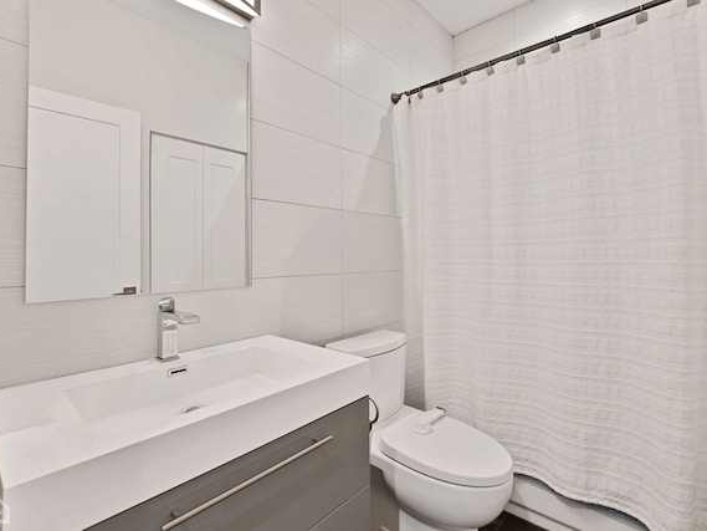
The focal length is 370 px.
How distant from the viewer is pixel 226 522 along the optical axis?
70 centimetres

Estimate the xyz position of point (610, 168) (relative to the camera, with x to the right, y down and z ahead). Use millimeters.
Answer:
(907, -341, 1271)

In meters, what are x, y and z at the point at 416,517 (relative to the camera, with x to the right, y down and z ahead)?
(0.22, 0.87, 1.28)

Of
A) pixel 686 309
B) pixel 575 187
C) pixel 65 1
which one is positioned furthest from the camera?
pixel 575 187

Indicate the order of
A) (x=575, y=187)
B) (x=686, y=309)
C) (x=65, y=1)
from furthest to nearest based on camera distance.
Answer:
1. (x=575, y=187)
2. (x=686, y=309)
3. (x=65, y=1)

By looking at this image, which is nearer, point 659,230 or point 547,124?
point 659,230

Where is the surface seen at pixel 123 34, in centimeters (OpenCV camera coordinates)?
(-62, -63, 104)

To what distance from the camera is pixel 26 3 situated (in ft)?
2.98

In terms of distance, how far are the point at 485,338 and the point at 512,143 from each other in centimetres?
83

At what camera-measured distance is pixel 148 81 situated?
1.09 metres

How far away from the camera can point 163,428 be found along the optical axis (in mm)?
629

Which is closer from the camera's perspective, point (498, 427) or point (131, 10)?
point (131, 10)

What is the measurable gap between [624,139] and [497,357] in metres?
0.93

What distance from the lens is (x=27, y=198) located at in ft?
2.95

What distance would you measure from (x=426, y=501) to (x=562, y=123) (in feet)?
4.66

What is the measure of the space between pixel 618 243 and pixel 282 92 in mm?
1325

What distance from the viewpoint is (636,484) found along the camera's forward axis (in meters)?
1.24

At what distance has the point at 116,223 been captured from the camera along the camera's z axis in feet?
3.37

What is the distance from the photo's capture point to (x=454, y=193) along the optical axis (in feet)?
5.51

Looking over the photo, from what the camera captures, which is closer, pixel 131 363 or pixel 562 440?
pixel 131 363

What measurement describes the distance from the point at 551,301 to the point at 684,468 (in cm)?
63

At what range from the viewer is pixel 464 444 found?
1.33 metres

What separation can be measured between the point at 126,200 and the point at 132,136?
18 cm
